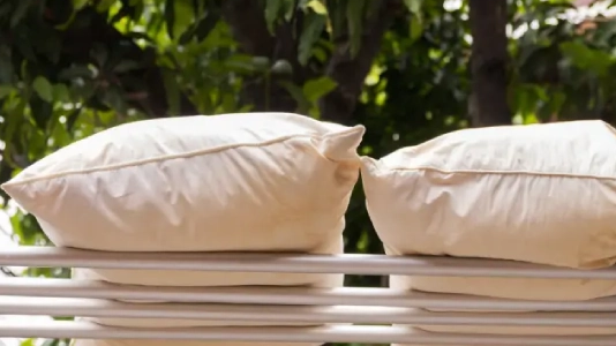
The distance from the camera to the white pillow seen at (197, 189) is 2181 mm.
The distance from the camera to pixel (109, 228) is 2179 mm.
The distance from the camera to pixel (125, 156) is 2212 mm.
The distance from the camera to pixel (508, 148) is 2236 mm.
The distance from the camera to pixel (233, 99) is 3076 mm.
